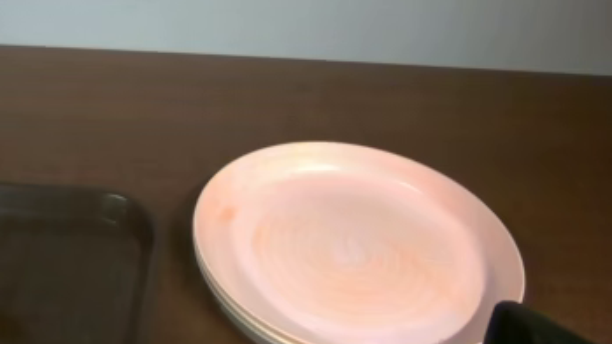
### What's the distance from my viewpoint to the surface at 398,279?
35.4 centimeters

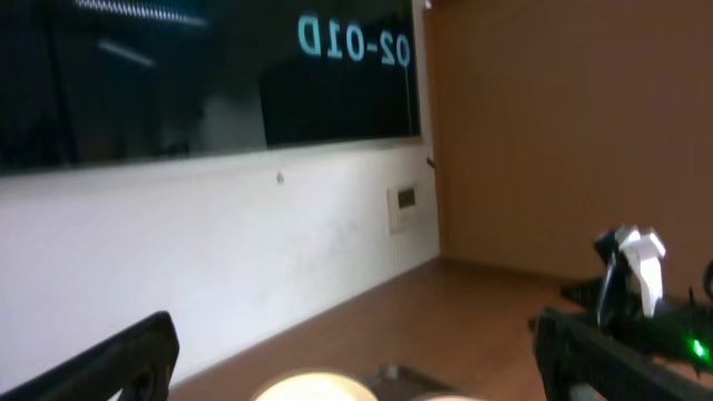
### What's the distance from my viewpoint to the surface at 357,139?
93.3 centimeters

